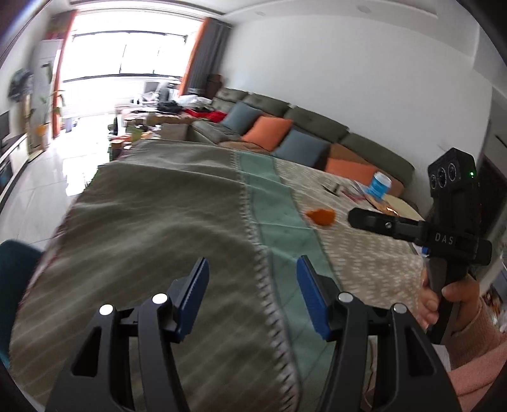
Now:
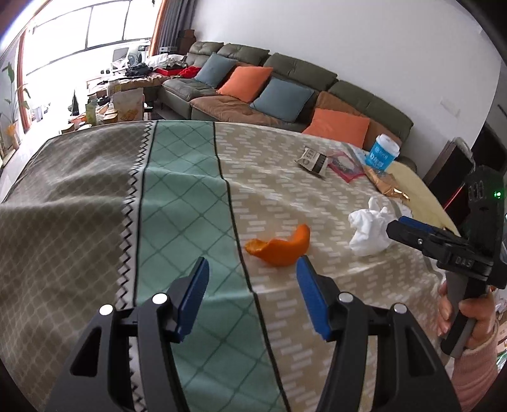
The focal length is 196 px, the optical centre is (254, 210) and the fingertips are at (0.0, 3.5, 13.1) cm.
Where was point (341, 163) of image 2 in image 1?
[349, 190]
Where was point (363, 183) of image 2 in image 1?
[365, 203]
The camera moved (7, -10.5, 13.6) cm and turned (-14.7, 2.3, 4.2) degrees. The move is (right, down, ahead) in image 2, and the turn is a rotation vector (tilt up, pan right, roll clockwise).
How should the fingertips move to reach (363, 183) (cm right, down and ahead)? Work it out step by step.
Same point in image 1: (365, 203)
Lens distortion: noticeable, but triangulation still works here
Without the rotation = (365, 203) rotated by (14.7, -2.3, -4.2) degrees = (357, 144)
Parallax in y = 144 - 183 = -39 px
Pixels from centre = 144 - 210 = -66 px
Depth = (focal length * move down - pixels from centre * move ahead) / parallax = (196 * (-10.5) - (-66) * 13.6) / (-39) = (-2058 - (-897.6)) / (-39) = -1160.4 / (-39) = 29.8 cm
Right of the camera: about 18.8 cm
Down from the camera: about -4.7 cm
Offset = (right, down, depth) - fingertips = (18.8, -4.7, 29.8) - (0.0, 3.5, 13.1) = (18.8, -8.2, 16.7) cm
Between the fingers? no
